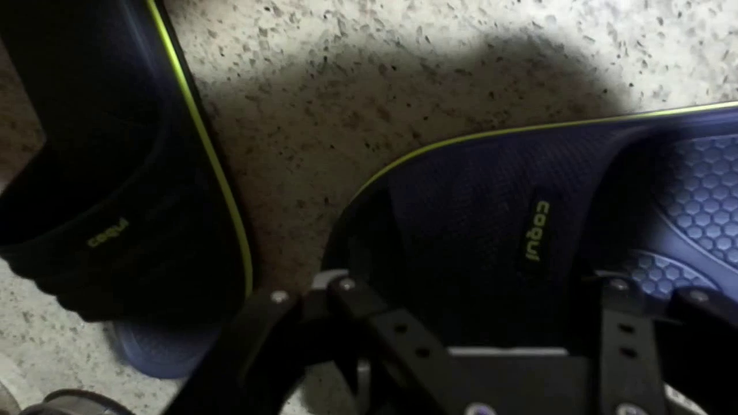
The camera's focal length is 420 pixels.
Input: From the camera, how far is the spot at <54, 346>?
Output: Estimated at 35.3 cm.
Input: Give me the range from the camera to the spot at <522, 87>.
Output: The camera is 19.1 cm from the spot at <522, 87>.
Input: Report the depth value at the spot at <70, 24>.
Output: Roughly 20.0 cm.
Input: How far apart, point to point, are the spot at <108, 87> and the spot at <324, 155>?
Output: My estimate is 11.1 cm.
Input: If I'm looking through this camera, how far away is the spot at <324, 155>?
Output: That's 22.9 cm.
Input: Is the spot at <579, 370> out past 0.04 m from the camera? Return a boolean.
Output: true
